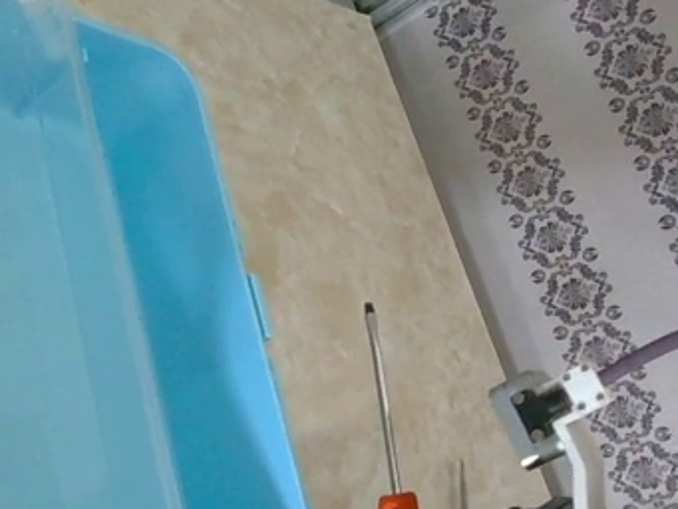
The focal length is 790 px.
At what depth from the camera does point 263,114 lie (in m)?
0.569

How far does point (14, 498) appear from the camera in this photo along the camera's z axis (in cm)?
31.4

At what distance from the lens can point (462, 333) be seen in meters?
0.681

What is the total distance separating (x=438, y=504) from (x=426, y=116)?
0.431 meters

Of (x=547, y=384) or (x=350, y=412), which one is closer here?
(x=547, y=384)

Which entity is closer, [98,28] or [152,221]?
[98,28]

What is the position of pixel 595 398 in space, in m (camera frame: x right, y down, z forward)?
(0.113, 0.063, 0.335)

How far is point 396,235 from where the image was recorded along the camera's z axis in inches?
25.88

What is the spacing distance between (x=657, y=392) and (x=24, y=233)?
0.561 metres

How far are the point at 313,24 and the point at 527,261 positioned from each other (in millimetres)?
302

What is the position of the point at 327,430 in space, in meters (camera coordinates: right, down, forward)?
(-0.007, 0.109, 0.482)

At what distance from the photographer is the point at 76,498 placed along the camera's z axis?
33.3 centimetres

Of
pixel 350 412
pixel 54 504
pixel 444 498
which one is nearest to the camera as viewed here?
pixel 54 504

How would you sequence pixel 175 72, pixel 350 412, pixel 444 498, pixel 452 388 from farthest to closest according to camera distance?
pixel 452 388 → pixel 444 498 → pixel 350 412 → pixel 175 72

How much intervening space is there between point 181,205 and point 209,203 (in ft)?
0.058

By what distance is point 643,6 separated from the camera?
70.0cm

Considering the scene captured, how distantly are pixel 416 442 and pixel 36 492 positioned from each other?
296 mm

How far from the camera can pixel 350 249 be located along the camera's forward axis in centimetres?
58.9

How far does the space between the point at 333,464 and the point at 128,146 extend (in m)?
0.220

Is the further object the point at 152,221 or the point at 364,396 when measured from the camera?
the point at 364,396

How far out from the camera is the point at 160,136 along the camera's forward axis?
0.398m

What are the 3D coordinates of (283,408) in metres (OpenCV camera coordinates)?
(-0.024, 0.068, 0.348)

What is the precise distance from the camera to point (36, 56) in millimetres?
344
